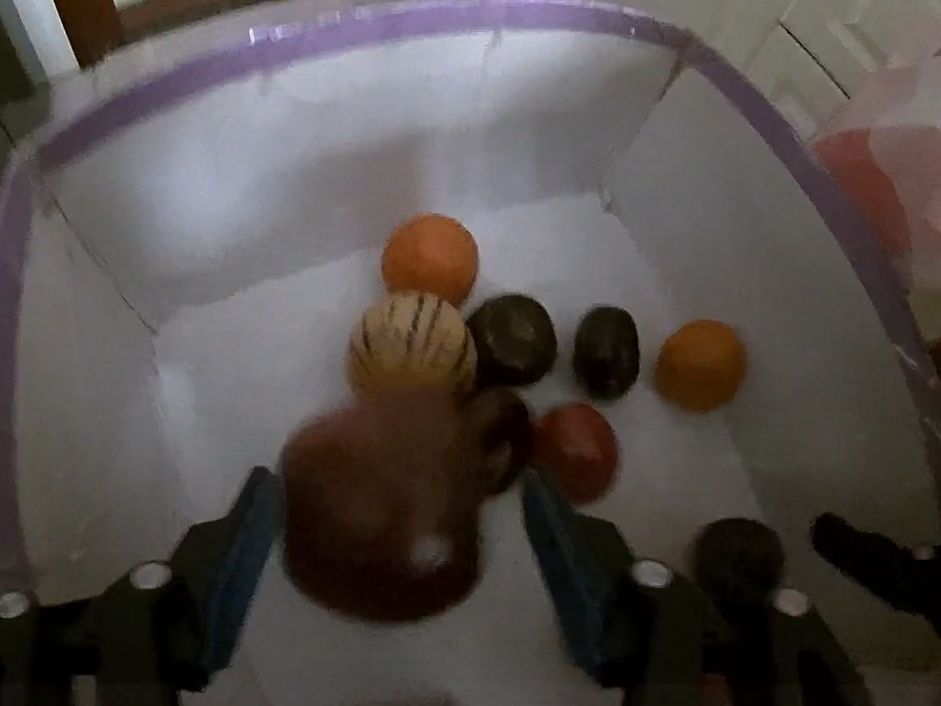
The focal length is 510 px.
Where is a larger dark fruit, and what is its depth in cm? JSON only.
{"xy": [608, 361], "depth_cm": 17.5}
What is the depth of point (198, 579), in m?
0.074
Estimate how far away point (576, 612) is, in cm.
7.2
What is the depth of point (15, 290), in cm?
9.5
